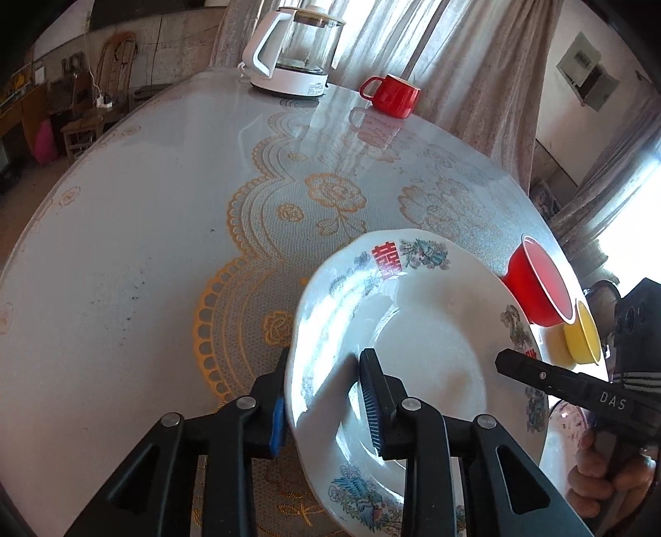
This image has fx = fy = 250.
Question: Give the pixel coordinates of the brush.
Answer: not visible

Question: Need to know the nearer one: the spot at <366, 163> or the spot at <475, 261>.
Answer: the spot at <475, 261>

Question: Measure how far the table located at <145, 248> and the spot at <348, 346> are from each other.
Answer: about 14 cm

